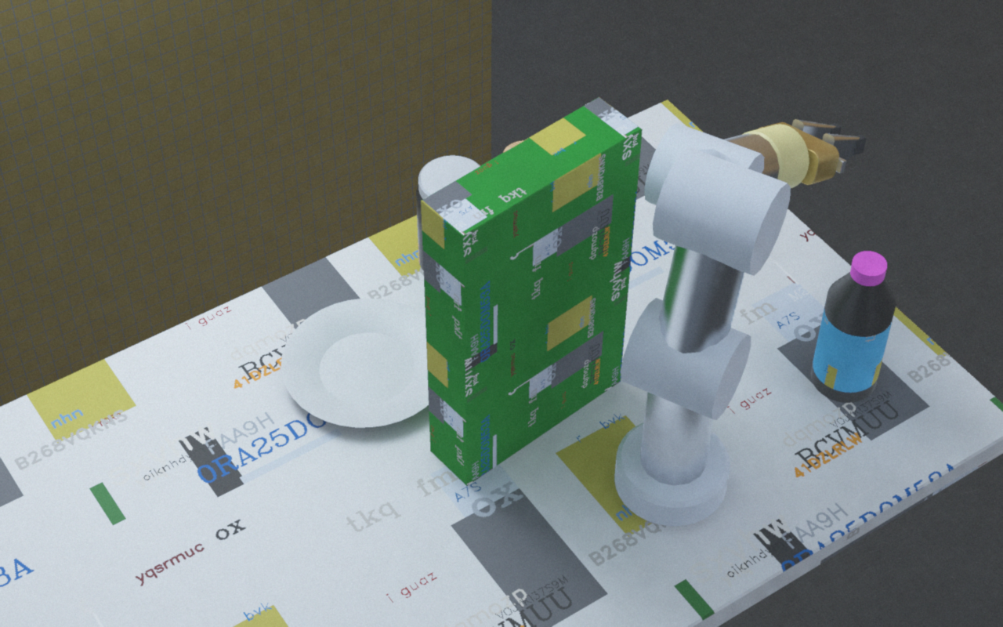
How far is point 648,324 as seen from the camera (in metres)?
1.438

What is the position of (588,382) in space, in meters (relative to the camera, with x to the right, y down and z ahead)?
(0.079, 0.063, 1.622)

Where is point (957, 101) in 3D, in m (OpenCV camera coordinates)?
(0.800, -0.372, 3.141)

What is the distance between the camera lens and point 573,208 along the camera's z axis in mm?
1430

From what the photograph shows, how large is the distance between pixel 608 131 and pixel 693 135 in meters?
0.169

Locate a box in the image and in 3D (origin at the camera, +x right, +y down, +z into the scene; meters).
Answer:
[528,287], at (0.022, -0.021, 1.454)

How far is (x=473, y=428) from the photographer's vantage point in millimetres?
1529

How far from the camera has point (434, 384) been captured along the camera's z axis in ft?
5.007

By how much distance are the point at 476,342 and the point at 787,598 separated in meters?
1.144

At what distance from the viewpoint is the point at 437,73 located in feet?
7.344

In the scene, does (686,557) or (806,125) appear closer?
(686,557)

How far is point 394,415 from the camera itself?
1.618m

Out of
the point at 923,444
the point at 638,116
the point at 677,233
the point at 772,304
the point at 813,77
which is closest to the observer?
the point at 677,233

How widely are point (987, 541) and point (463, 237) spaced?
141.8 cm

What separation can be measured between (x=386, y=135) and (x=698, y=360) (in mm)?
929

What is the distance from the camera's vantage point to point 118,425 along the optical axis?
1.626 metres

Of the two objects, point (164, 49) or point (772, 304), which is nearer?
point (772, 304)

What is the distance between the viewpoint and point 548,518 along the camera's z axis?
155.9 centimetres
